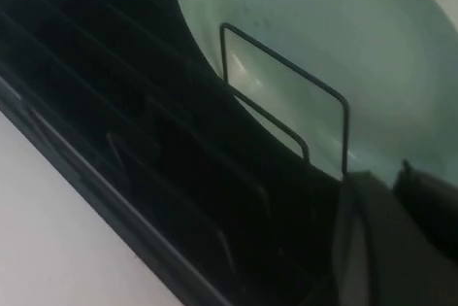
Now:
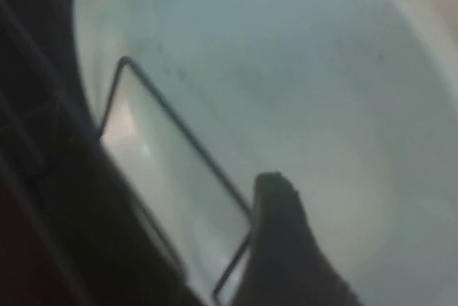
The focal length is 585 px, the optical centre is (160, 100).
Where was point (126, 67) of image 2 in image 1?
[226, 30]
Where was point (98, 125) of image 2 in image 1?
[222, 78]
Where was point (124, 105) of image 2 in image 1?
[234, 58]
